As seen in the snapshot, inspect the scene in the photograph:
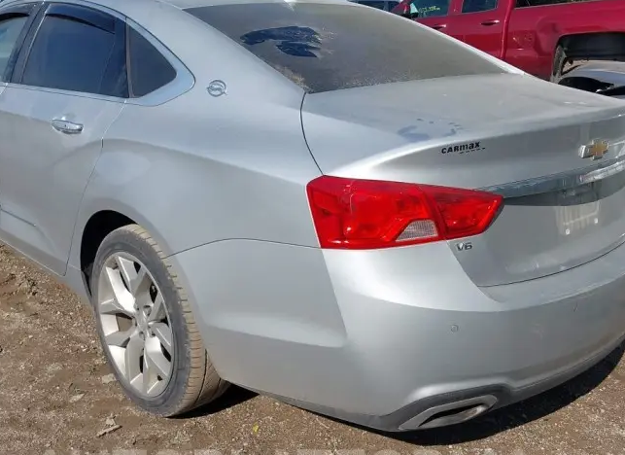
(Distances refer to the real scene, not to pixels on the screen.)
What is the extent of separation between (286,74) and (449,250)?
885 mm

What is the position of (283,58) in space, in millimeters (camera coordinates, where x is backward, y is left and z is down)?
(-2581, 108, -618)

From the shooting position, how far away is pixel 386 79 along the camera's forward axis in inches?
104

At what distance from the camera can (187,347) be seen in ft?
8.24

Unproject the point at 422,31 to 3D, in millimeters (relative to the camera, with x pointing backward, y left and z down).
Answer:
(-3416, -527, -943)

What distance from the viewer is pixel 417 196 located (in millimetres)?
1991

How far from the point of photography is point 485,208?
2068 mm

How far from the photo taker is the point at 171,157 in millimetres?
2444

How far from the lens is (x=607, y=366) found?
3307 millimetres

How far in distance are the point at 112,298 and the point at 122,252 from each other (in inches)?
11.1

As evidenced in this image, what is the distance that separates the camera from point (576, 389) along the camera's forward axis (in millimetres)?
3105

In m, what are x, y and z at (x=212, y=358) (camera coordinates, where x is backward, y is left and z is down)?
(-2.45, 0.35, 0.45)

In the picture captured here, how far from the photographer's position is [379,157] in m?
2.00

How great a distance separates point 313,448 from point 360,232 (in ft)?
3.52

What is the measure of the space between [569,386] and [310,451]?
123 cm

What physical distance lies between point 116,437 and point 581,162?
1970 millimetres

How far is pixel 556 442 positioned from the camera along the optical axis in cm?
273

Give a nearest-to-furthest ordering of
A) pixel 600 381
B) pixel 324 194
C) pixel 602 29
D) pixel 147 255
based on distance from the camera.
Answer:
pixel 324 194 → pixel 147 255 → pixel 600 381 → pixel 602 29

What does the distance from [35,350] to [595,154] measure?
8.62ft

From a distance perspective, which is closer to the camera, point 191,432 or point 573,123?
point 573,123

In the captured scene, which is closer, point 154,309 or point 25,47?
point 154,309

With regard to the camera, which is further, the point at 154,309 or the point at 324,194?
the point at 154,309

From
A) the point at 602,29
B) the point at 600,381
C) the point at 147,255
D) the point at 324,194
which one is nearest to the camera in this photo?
the point at 324,194
